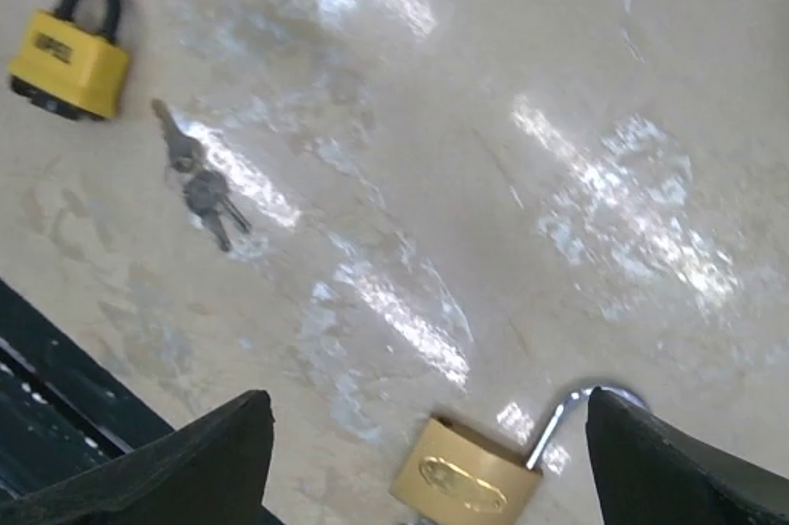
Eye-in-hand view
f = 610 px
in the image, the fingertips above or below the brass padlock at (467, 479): Above.
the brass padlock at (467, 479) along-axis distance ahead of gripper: 2.3 in.
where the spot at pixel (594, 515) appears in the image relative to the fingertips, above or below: Below.
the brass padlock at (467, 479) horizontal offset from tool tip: 0.7 in right.
